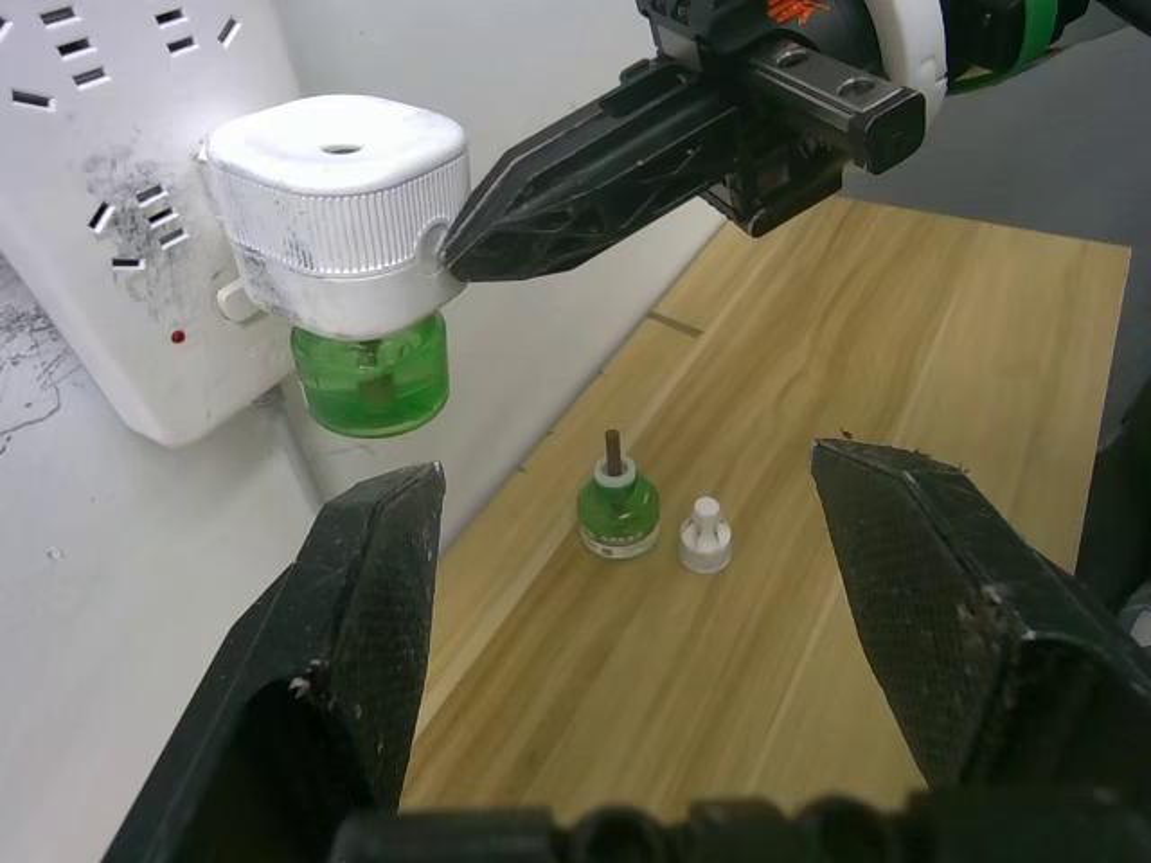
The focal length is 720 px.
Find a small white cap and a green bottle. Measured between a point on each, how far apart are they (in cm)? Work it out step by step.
Small white cap: at (705, 534), depth ≈ 36.4 cm
Green bottle: at (617, 507), depth ≈ 37.5 cm
Gap in the image plane ≈ 4.6 cm
Depth gap = 37.5 - 36.4 = 1.1 cm
Straight-line distance = sqrt(gap in the image plane^2 + depth gap^2) = sqrt(4.6^2 + 1.1^2) = 4.7 cm
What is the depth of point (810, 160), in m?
0.171
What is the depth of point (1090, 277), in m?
0.510
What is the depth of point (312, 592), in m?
0.068
